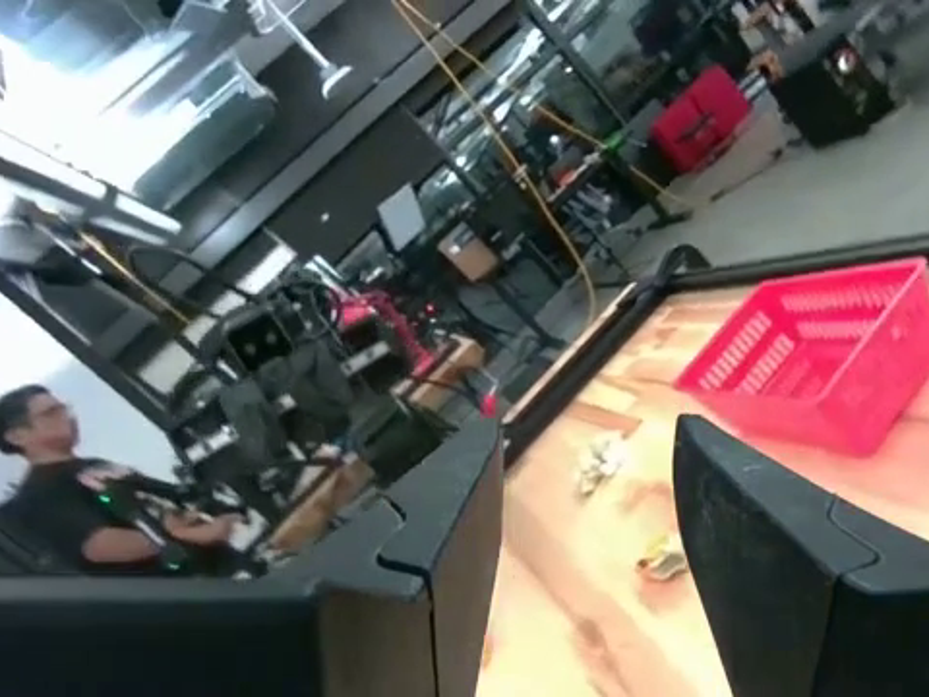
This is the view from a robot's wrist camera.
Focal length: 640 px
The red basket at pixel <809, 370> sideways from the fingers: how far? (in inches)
Right by 7.1 inches.
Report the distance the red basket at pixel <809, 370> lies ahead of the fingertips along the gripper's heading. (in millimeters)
Approximately 324 millimeters.
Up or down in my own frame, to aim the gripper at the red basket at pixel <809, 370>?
Down.
